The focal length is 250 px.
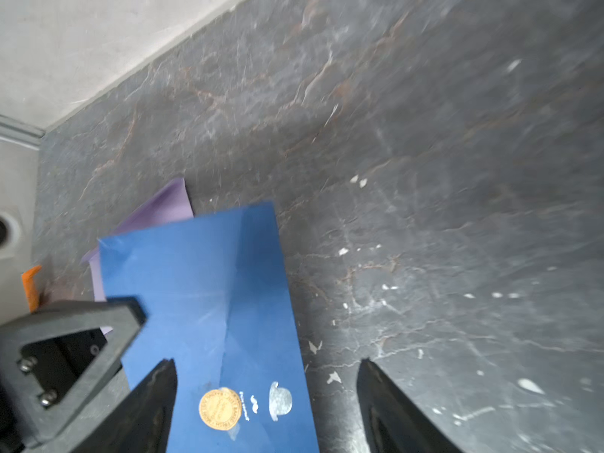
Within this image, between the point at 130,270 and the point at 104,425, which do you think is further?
the point at 130,270

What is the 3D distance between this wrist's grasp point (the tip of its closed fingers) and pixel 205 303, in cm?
6.2

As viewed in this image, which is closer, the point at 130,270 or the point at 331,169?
the point at 130,270

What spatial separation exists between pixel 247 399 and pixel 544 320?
0.567ft

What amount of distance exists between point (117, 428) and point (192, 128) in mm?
286

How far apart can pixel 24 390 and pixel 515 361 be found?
0.27m

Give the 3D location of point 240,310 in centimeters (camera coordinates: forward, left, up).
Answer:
(13.9, 3.5, -4.4)

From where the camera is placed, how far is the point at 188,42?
0.986ft

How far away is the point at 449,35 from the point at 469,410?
22.9 cm

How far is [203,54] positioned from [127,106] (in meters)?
0.15

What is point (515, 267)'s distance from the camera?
0.547 ft

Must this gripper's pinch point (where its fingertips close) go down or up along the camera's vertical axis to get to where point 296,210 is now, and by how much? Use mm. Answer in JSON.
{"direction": "up", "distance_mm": 64}

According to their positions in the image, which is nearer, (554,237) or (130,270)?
(130,270)

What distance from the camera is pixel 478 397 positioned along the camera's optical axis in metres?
0.17

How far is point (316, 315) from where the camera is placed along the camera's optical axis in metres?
0.21

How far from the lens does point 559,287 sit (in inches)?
6.28

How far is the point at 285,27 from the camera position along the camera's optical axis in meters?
0.25

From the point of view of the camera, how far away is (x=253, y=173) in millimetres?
244

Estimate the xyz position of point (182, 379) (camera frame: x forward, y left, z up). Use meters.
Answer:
(0.141, 0.070, -0.084)

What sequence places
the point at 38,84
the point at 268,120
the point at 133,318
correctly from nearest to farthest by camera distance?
the point at 133,318 → the point at 268,120 → the point at 38,84

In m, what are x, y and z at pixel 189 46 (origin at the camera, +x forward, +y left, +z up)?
(0.299, 0.140, 0.209)

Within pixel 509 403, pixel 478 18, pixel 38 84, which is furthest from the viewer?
pixel 38 84

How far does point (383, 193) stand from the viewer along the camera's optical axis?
198 millimetres

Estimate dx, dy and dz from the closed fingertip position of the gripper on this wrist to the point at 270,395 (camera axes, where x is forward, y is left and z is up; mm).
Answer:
(54, 7, -42)

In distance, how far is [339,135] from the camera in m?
0.21

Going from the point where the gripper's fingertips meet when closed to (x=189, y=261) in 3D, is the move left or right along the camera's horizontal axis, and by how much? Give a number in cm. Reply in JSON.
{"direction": "left", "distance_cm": 5.2}
